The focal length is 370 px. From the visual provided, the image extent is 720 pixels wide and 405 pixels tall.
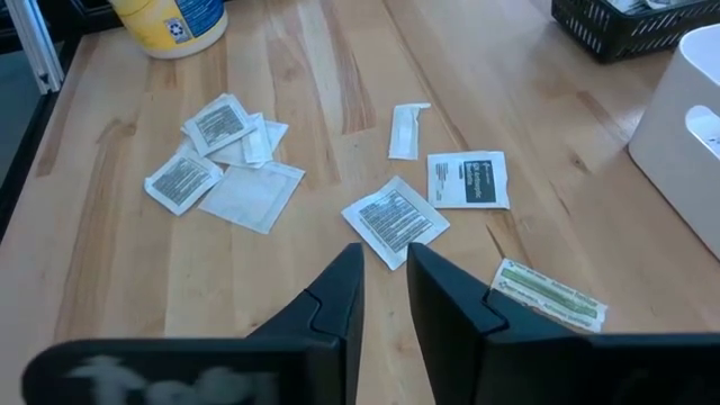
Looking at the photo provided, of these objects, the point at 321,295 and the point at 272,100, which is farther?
the point at 272,100

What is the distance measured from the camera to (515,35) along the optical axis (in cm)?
35.7

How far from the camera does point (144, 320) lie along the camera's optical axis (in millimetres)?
237

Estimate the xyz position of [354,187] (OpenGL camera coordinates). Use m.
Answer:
(-0.003, 0.010, -0.277)

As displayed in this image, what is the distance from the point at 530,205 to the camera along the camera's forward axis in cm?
25.1

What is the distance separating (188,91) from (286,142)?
13.7cm

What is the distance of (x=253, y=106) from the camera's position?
1.124 ft

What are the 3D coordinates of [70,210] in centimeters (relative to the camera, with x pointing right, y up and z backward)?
(-23.6, -0.9, -29.7)

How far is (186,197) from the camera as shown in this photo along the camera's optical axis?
0.289m

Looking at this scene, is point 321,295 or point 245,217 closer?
point 321,295

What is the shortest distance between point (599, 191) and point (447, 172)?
103 millimetres

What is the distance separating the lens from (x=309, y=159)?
11.74 inches

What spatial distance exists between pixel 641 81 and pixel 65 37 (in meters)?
0.629

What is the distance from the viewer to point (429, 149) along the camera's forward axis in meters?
0.289

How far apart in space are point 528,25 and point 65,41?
544 mm

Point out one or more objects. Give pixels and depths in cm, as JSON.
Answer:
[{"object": "printed packet", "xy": [393, 219], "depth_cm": 25.5}]

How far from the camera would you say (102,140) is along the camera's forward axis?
34.1cm

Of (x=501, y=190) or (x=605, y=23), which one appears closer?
(x=501, y=190)
